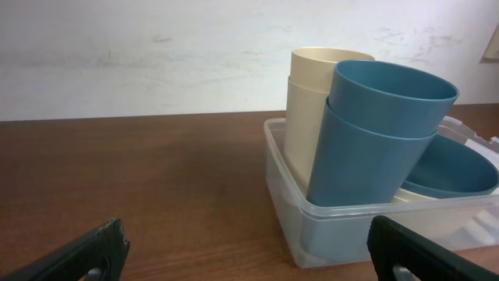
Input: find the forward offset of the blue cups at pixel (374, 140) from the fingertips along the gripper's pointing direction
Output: To be level with the blue cups at pixel (374, 140), the gripper must still advance 95 millimetres.
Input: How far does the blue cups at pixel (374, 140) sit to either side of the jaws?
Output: The side-to-side move that centers the gripper on the blue cups at pixel (374, 140) is 91 millimetres to the right.
